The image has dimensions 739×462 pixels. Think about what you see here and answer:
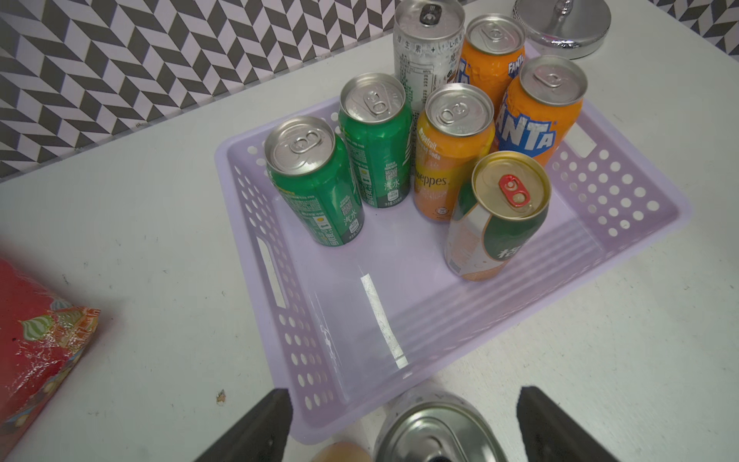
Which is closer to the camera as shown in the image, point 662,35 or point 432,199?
point 432,199

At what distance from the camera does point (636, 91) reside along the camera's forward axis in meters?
0.369

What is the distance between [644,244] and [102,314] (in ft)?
1.701

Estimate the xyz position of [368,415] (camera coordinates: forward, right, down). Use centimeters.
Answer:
(23.5, -2.3, 14.2)

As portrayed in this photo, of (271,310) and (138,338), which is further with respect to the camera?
(138,338)

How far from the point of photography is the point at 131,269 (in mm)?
297

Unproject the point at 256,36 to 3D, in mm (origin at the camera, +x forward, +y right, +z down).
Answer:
(376, -198, -288)

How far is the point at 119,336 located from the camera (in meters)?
0.268

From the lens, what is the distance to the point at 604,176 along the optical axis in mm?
259

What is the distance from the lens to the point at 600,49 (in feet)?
1.328

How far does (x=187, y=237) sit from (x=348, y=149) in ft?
0.761

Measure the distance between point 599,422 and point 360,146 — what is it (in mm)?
307

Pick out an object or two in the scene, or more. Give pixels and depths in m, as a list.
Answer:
- desk [160, 200]: 0.326 m
- silver can [436, 432]: 0.108 m

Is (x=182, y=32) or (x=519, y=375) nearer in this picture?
(x=519, y=375)

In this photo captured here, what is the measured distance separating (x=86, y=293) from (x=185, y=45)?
0.315 m

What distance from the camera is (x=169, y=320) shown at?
10.73 inches

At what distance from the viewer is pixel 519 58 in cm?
23.7

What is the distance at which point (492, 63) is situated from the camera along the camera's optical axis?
233mm
